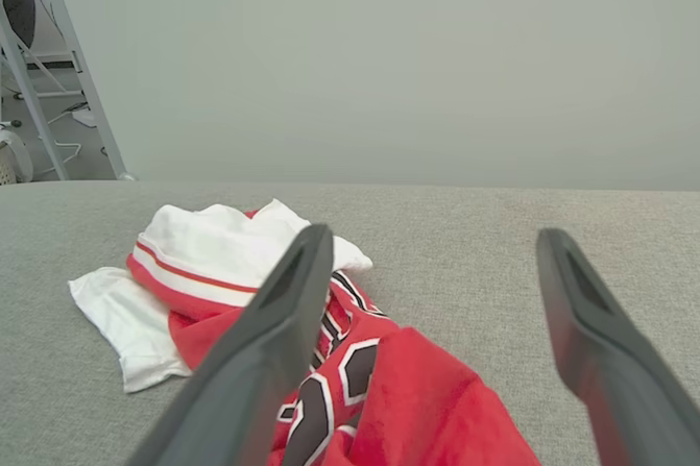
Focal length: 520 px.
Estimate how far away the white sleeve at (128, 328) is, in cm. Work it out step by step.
Physical size ≈ 3.8 cm
Edge pixels: (107, 340), (166, 308)
Apparent size = √((166 - 107)² + (340 - 308)²) = 67 px
Distance from the camera = focal length · physical size / apparent size = 520 · 3.8 / 67 = 29.5 cm
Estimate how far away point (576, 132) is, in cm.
60.8
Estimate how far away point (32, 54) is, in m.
2.353
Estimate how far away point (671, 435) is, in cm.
6.4
